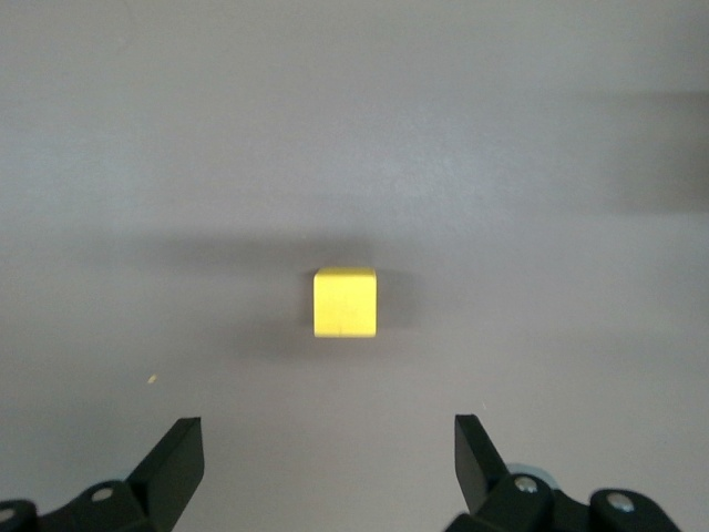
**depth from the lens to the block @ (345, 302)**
33.7 centimetres

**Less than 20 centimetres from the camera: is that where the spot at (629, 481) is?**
No

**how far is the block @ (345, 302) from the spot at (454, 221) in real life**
12.4 centimetres

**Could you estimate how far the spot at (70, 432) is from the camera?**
40.9 centimetres

